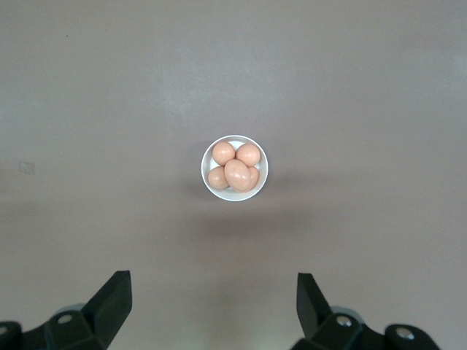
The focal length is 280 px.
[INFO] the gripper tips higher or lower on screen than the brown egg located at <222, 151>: lower
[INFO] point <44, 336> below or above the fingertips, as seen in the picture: below
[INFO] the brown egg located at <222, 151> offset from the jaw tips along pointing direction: 34.0 cm
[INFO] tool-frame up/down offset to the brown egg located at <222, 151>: up by 6.4 cm
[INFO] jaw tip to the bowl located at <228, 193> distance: 36.1 cm
